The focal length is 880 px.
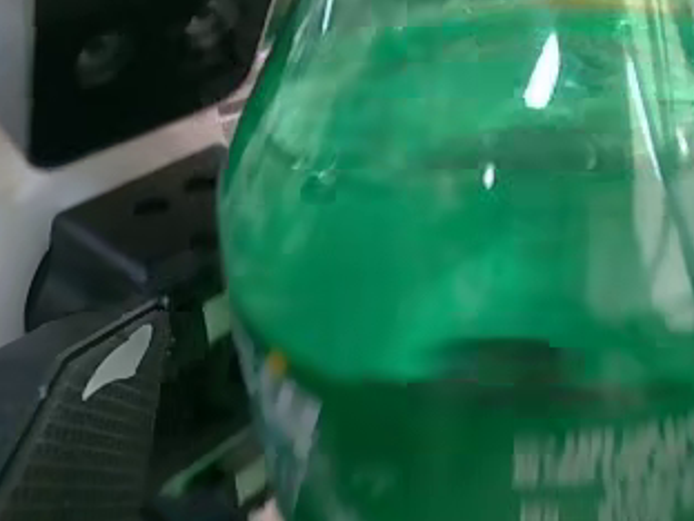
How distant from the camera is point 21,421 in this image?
6.7 cm

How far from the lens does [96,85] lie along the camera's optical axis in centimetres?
11.7

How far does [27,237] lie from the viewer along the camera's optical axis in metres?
0.14

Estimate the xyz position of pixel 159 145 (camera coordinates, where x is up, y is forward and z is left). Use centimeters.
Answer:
(1.8, 14.3, 3.0)

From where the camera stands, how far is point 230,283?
0.297ft

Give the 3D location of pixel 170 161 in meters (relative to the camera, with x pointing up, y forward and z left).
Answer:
(0.016, 0.145, 0.029)

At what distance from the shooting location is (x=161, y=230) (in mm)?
129

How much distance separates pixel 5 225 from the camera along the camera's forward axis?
13.5cm

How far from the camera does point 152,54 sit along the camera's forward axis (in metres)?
0.12

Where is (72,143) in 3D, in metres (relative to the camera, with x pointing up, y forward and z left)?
(0.016, 0.122, 0.037)

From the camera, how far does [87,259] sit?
12.9cm

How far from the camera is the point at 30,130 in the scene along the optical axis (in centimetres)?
11.6
